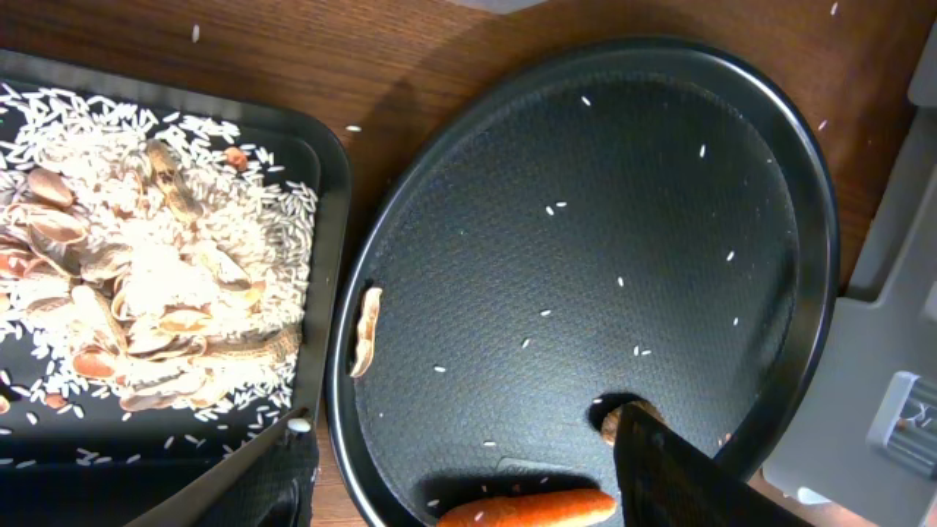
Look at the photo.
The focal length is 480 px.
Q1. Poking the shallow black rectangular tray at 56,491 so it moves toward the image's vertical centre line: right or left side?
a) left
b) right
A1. a

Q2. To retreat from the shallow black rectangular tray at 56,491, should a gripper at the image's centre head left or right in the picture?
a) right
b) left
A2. a

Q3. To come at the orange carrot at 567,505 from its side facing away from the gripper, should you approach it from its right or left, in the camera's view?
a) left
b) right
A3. b

